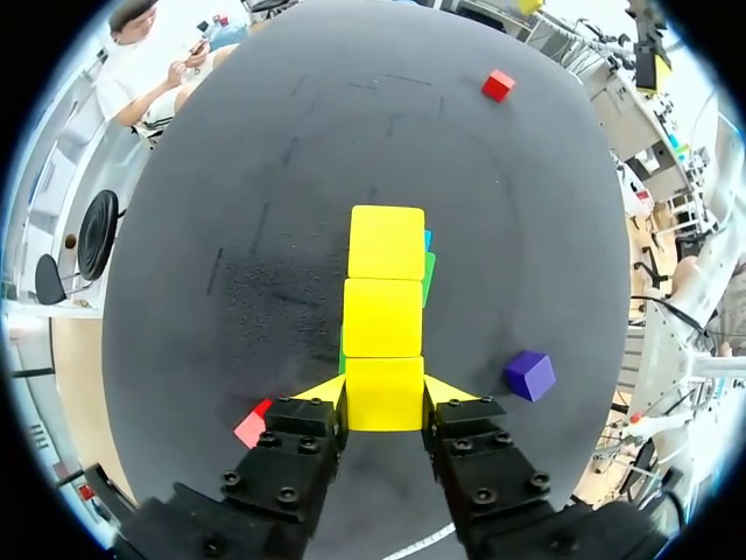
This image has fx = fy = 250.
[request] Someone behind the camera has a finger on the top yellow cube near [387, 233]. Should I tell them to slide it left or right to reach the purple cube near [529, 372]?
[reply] right
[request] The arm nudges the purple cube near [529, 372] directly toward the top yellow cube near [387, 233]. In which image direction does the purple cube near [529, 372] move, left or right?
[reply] left
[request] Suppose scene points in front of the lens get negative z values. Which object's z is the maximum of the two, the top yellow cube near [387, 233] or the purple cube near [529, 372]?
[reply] the top yellow cube
